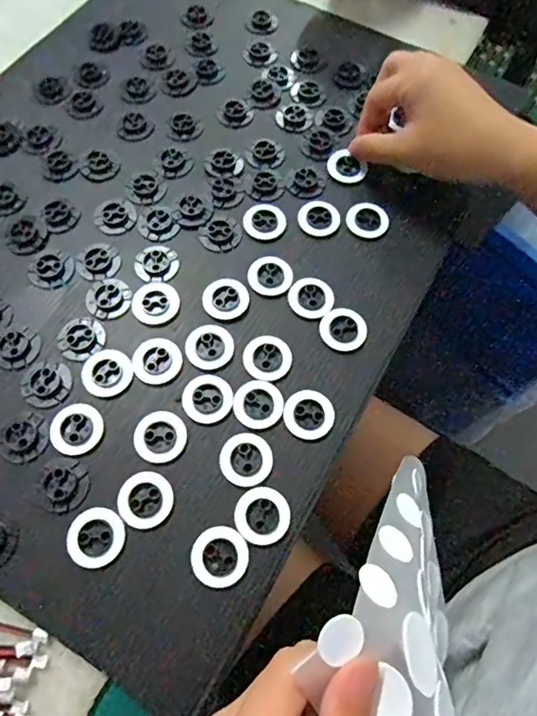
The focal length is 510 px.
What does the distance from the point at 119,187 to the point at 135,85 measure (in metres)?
0.097

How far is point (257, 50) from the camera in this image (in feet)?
1.316

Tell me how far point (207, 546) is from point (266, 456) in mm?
55

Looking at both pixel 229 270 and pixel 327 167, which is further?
pixel 327 167

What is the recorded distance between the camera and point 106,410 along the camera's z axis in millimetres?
285

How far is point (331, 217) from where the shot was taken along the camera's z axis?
0.339 m

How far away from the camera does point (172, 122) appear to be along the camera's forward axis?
1.204 feet

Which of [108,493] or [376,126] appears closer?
[108,493]

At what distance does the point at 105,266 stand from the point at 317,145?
6.85 inches

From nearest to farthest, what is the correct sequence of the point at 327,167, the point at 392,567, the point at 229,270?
the point at 392,567 → the point at 229,270 → the point at 327,167

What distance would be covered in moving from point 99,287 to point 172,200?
0.257 ft

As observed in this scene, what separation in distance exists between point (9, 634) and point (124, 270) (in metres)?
0.208

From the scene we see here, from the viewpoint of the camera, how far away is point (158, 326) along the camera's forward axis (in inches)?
12.01

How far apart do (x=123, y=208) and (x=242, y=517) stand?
0.214 meters

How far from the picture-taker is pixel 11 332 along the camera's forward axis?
30.2 centimetres

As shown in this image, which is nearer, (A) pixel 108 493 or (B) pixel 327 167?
(A) pixel 108 493

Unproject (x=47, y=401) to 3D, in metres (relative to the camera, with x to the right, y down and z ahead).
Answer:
(-0.125, 0.025, 0.285)

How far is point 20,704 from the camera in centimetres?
23.5

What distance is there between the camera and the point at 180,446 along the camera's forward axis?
280 millimetres

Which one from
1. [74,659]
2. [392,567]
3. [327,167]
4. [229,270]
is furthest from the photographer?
[327,167]

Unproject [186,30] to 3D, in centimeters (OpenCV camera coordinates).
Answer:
(-6.6, -26.3, 40.7)

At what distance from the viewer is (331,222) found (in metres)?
0.338

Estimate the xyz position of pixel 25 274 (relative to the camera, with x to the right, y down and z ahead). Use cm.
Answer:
(-15.3, -5.2, 31.8)
